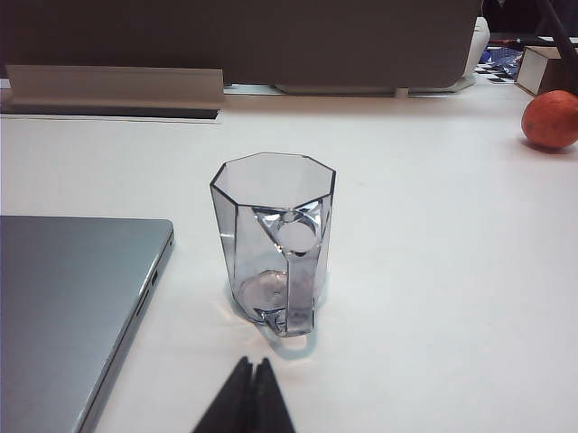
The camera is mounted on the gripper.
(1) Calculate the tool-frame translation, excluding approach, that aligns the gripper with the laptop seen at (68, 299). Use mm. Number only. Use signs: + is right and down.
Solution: (-149, 115)
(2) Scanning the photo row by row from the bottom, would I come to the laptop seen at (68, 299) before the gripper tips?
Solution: no
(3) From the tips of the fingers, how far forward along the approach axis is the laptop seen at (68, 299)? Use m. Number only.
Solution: 0.146
